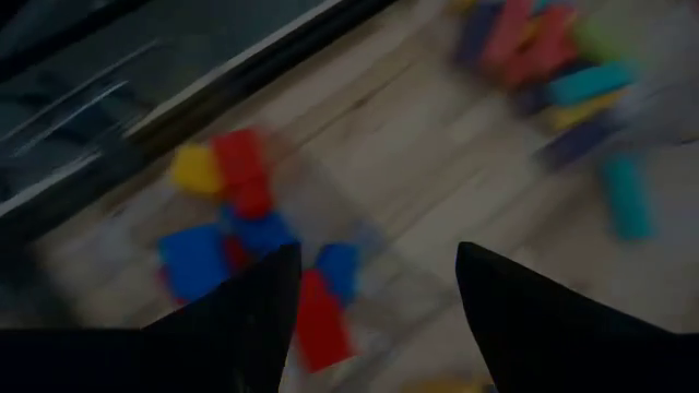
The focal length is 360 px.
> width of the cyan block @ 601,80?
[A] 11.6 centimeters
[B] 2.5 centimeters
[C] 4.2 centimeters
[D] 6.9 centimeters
B
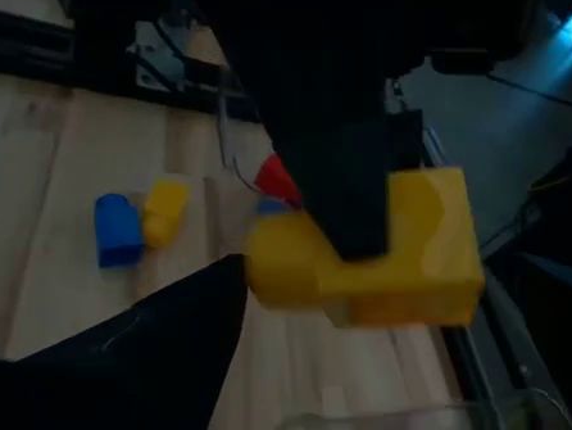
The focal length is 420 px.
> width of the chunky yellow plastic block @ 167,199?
3.2 centimeters
